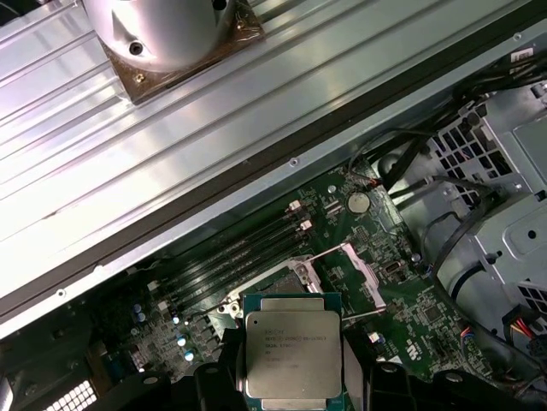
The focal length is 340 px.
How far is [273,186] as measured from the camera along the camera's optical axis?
17.9cm

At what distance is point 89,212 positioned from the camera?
1.106ft

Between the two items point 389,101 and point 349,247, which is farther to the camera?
point 349,247

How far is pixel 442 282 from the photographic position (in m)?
0.33

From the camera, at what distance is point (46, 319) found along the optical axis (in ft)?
0.74

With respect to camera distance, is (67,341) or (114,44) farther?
(114,44)

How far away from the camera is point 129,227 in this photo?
0.17 m

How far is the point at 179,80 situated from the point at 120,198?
0.13m

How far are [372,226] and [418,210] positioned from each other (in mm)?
55

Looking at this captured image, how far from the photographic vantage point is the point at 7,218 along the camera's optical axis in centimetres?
33.9

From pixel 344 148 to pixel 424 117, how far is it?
0.561 ft

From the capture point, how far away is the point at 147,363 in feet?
1.02

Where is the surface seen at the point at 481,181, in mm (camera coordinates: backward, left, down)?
(-283, -176, -25)

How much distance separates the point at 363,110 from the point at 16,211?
0.35 metres

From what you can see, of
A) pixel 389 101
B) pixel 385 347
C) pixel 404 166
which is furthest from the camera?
pixel 404 166

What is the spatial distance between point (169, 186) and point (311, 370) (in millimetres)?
243

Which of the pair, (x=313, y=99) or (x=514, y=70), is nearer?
(x=514, y=70)

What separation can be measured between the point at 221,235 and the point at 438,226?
0.21 m

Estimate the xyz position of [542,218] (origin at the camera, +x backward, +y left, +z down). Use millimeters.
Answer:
(-236, -190, 6)

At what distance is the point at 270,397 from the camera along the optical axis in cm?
14.7

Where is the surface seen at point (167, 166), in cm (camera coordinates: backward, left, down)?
(-34.0, 10.6, -4.4)

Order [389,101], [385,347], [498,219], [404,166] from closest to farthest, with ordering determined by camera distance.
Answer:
[389,101], [498,219], [385,347], [404,166]

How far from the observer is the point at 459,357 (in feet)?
1.01
